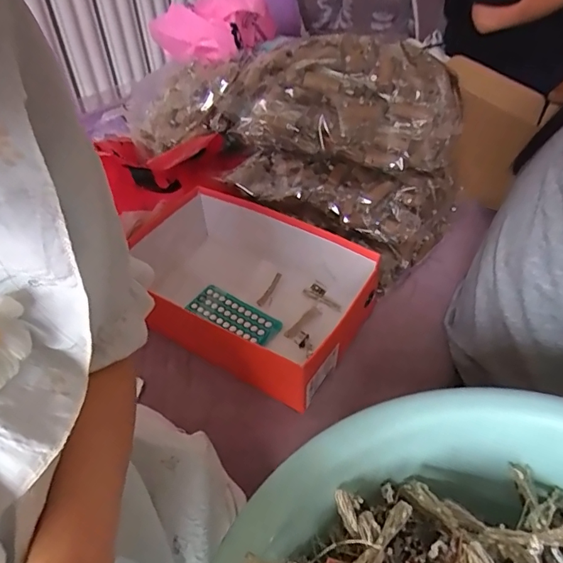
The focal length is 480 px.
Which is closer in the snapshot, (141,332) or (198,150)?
(141,332)

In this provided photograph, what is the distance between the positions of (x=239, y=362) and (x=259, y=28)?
712 mm

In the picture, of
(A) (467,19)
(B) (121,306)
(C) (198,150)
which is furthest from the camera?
(A) (467,19)

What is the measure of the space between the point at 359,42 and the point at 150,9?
765 millimetres

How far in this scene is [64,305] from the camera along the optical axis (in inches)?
8.62

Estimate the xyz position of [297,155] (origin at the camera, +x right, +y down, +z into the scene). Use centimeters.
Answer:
(2.4, -18.7, 70.8)

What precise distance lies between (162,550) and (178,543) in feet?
0.040

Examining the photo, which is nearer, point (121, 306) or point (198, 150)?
point (121, 306)

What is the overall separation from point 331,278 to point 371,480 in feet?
1.151

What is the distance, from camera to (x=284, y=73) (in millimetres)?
671

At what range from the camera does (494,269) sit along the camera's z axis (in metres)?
0.526

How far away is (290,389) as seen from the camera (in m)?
0.509

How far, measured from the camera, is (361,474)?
0.318 m

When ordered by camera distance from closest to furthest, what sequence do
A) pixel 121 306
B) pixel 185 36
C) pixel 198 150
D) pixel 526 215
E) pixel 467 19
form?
pixel 121 306 → pixel 526 215 → pixel 198 150 → pixel 185 36 → pixel 467 19

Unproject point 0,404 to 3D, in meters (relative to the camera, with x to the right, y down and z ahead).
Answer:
(-0.114, 0.050, 0.194)

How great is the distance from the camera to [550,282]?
473 mm

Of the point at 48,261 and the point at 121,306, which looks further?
the point at 121,306

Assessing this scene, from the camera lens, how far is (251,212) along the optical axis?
0.685 meters

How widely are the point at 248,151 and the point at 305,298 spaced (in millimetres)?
318

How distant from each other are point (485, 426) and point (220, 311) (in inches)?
15.27

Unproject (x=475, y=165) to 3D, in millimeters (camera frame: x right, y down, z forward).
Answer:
(537, -321, 1324)

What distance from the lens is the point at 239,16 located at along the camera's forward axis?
875 mm

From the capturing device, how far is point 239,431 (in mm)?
563
